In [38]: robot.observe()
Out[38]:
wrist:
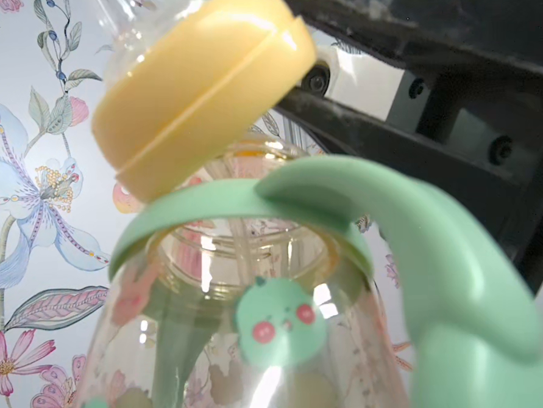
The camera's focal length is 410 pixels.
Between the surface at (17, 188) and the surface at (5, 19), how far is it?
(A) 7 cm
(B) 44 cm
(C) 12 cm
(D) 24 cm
(D) 24 cm
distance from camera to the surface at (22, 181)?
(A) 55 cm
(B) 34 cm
(A) 55 cm
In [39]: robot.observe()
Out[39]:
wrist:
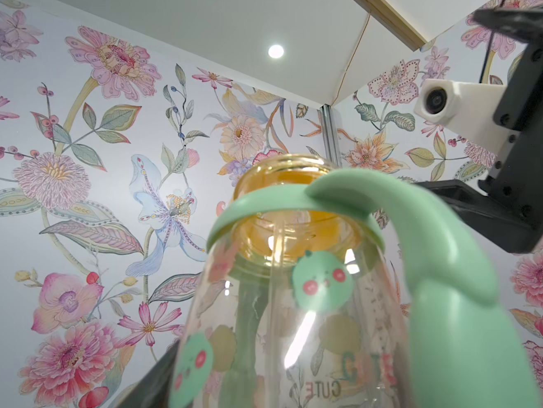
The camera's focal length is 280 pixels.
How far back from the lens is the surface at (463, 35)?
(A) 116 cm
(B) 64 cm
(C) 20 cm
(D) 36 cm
(B) 64 cm
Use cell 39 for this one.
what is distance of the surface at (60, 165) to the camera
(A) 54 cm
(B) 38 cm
(A) 54 cm
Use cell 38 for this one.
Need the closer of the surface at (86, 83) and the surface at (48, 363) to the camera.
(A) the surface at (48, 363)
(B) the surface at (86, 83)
(A) the surface at (48, 363)
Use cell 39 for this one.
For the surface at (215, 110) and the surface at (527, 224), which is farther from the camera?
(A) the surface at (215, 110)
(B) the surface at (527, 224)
(A) the surface at (215, 110)
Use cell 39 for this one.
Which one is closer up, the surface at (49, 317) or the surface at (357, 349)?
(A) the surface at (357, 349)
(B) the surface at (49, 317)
(A) the surface at (357, 349)
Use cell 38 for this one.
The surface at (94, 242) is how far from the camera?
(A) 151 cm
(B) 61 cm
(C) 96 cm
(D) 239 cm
(B) 61 cm
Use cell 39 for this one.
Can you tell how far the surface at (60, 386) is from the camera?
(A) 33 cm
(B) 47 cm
(B) 47 cm
